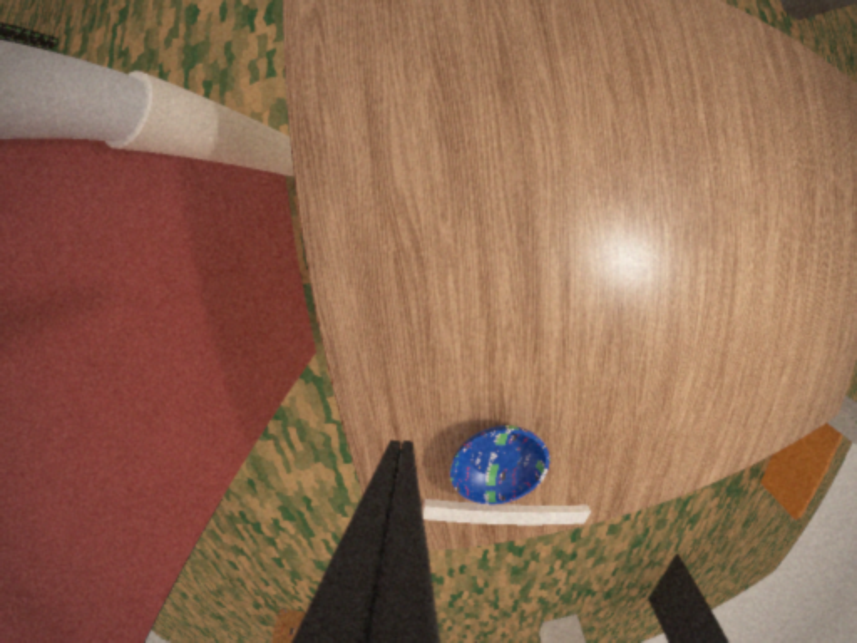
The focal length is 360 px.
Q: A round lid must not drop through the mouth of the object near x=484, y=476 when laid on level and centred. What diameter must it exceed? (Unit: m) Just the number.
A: 0.10
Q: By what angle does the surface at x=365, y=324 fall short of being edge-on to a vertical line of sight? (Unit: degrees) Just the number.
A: 90
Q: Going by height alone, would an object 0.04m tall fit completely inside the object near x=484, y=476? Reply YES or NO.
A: NO
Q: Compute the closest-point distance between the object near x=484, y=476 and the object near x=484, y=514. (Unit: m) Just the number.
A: 0.03
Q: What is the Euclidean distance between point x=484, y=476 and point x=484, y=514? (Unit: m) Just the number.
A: 0.06
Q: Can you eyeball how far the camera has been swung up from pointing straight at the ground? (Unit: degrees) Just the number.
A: 18
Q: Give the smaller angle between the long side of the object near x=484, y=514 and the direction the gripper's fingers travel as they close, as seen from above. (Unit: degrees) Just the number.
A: 8
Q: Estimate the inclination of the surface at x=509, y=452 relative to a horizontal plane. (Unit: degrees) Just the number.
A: 0
